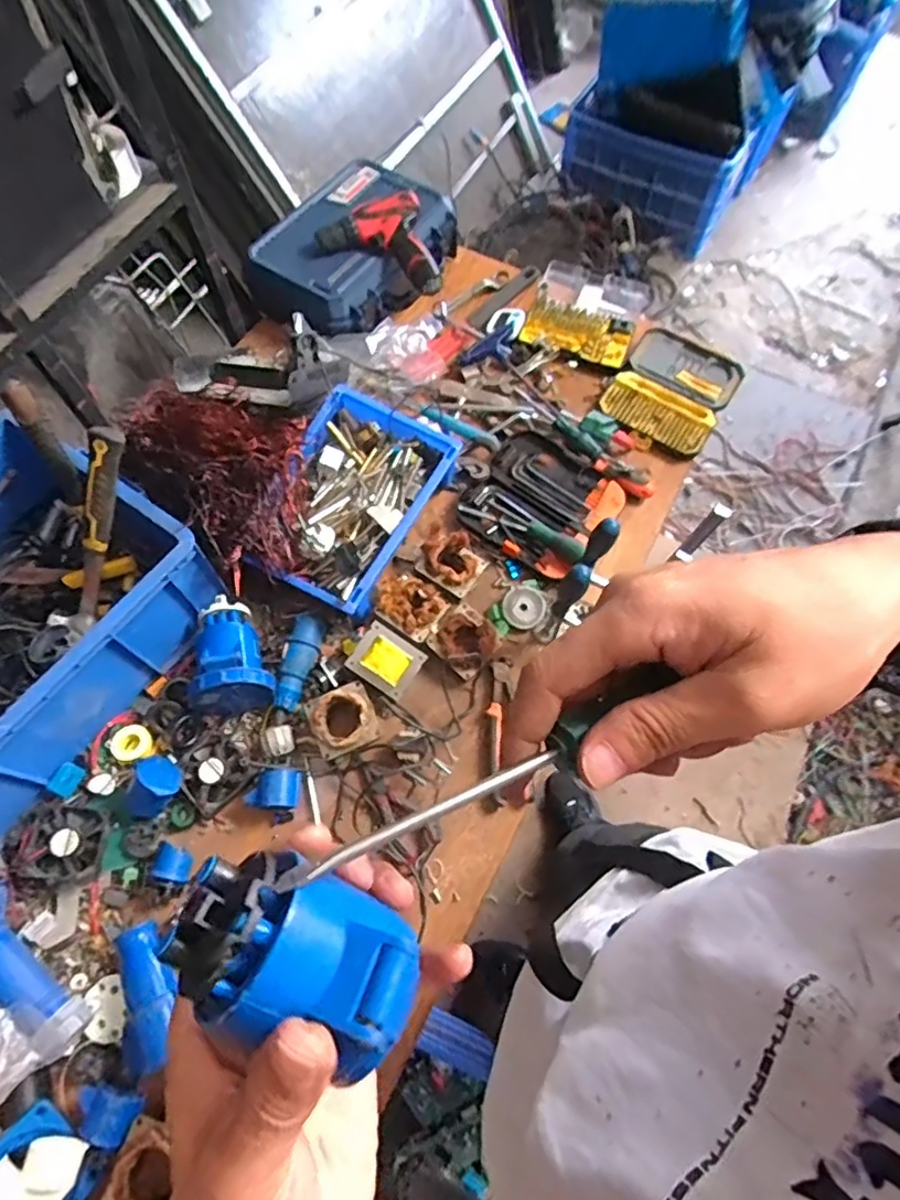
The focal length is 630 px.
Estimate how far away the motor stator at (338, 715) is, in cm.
82.0
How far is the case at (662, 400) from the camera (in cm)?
110.3
